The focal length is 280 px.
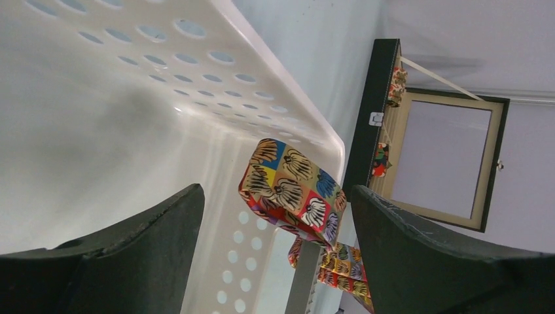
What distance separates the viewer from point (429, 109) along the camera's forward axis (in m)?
0.770

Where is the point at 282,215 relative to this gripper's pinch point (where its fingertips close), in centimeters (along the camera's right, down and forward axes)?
(0.4, 1.4, 0.7)

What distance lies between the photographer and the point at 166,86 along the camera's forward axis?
5.42 inches

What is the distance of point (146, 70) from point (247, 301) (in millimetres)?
161

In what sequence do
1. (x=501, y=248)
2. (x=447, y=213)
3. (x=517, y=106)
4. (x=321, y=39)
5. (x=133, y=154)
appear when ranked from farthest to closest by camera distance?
1. (x=517, y=106)
2. (x=447, y=213)
3. (x=321, y=39)
4. (x=133, y=154)
5. (x=501, y=248)

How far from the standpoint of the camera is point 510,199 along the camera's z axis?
742 millimetres

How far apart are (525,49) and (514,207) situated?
0.394m

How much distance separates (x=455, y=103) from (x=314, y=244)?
2.416ft

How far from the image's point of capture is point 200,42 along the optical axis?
85 millimetres

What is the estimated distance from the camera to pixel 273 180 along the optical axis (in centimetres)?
14.6

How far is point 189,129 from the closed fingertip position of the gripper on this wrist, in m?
0.069

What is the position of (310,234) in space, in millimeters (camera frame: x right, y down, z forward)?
(18, 46, 167)

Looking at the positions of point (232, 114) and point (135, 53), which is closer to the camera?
point (135, 53)

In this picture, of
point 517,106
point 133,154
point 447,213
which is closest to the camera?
point 133,154

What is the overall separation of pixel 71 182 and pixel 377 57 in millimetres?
569

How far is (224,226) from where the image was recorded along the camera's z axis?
21.4 centimetres

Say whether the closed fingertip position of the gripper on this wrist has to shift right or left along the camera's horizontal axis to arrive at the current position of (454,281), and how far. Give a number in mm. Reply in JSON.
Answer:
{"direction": "right", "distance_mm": 41}

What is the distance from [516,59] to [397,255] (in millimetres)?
844

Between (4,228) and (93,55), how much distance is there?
0.245 ft

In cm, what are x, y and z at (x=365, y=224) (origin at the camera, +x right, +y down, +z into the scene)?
(3.8, 3.0, 12.4)

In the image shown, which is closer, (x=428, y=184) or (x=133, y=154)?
(x=133, y=154)

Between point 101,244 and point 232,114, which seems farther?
point 232,114

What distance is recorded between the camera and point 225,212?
0.709ft

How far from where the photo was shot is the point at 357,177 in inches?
21.32

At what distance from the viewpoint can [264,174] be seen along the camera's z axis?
0.146 metres

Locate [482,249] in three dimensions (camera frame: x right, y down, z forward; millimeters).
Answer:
(47, 21, 65)

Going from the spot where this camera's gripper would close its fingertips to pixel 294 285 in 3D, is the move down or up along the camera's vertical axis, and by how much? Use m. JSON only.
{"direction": "down", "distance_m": 0.068}
